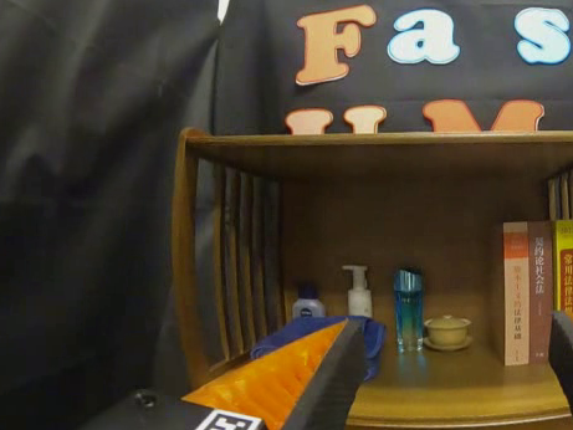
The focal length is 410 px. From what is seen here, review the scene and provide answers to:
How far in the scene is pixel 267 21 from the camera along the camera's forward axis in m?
1.388

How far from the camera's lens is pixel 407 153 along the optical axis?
0.516 meters

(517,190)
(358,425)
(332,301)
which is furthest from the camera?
(332,301)

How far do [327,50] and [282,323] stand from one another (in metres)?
0.997

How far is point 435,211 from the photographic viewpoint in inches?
30.43

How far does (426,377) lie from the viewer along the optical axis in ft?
1.921

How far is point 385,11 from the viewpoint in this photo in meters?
1.217

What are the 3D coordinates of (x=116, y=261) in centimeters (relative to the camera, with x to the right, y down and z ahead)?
(-46.9, 14.9, 101.1)

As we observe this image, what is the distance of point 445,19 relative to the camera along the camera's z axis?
1.125m

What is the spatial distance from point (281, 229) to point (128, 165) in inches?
19.90

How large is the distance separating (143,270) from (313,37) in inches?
40.17

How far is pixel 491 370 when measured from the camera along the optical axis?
0.563 metres

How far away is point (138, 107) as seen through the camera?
1.092m

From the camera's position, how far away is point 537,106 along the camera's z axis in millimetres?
984

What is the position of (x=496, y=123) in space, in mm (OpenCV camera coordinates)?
(593, -301, 1025)

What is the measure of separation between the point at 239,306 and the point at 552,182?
2.085 ft

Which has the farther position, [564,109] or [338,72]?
[338,72]

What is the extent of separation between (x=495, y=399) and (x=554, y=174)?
469mm

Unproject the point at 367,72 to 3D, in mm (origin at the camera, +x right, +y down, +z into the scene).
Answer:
(236, -516, 1205)

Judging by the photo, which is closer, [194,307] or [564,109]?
[194,307]

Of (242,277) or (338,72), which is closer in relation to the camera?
(242,277)

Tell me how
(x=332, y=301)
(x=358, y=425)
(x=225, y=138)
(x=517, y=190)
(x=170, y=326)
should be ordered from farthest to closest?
(x=170, y=326) → (x=332, y=301) → (x=517, y=190) → (x=225, y=138) → (x=358, y=425)

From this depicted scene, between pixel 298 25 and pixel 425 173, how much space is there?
0.982 m
